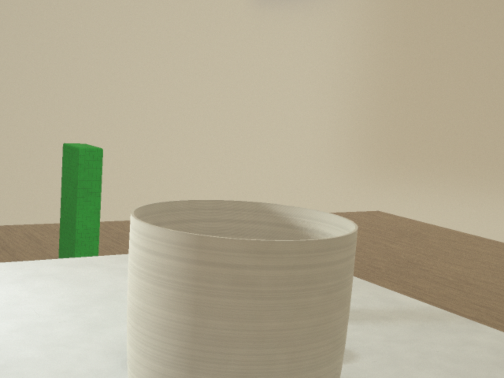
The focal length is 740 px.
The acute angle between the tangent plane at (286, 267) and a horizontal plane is 90°.
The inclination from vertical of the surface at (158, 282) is 0°.
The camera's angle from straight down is 83°.
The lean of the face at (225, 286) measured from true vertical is 0°.
